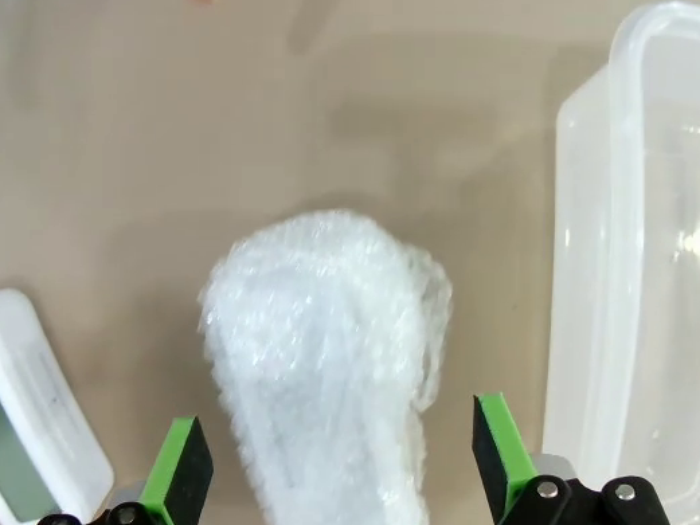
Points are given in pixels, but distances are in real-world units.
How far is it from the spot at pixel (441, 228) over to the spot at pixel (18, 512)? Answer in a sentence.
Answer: That's roughly 0.277 metres.
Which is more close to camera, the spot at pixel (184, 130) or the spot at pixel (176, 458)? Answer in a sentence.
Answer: The spot at pixel (176, 458) is in front.
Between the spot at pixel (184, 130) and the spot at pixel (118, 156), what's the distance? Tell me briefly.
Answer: About 0.038 metres.
